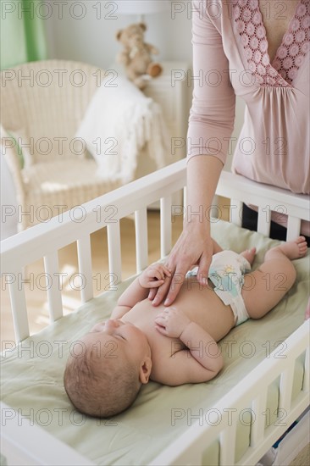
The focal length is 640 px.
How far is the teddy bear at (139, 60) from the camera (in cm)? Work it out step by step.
Edge pixels: (119, 29), (144, 88)
True size ~ 29.9 cm
Size in pixels = sqrt((144 - 119)**2 + (88 - 29)**2) = 64 px
Distance from the camera = focal length * true size / size in pixels = 640 * 29.9 / 64 = 299.0 cm
